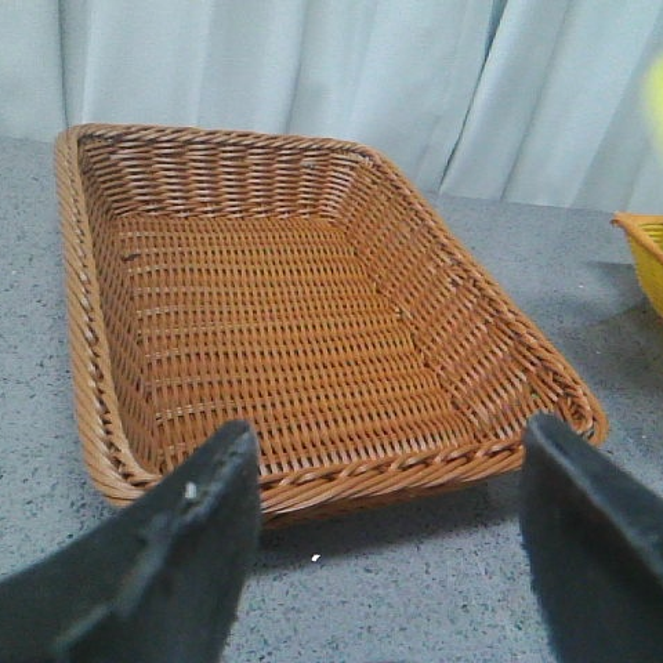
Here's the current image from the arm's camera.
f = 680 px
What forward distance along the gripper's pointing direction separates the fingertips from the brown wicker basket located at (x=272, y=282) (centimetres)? 33.8
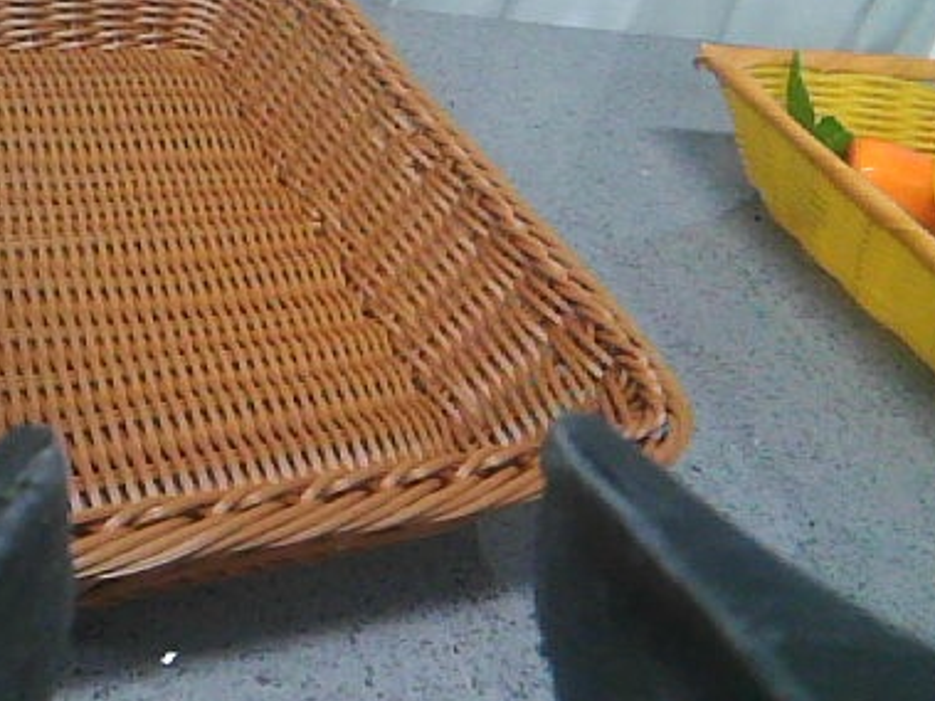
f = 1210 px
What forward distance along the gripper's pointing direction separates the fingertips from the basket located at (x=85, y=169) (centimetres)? 33.5
